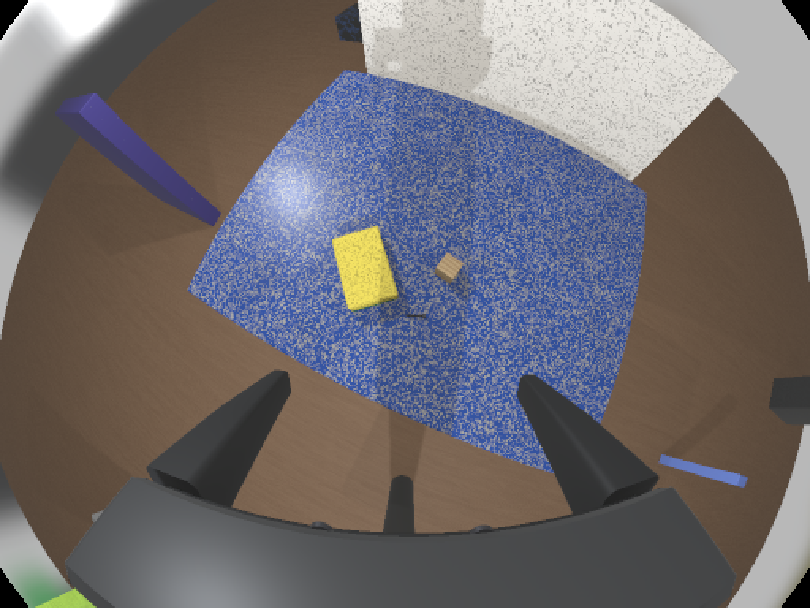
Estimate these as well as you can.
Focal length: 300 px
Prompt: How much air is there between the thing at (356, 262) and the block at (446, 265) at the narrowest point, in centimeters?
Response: 5.8

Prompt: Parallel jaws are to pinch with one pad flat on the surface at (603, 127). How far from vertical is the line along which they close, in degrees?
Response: 90

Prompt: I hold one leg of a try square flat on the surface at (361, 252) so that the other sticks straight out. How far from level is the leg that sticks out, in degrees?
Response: 90

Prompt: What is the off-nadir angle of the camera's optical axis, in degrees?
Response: 12

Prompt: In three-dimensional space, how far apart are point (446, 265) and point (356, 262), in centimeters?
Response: 12.1

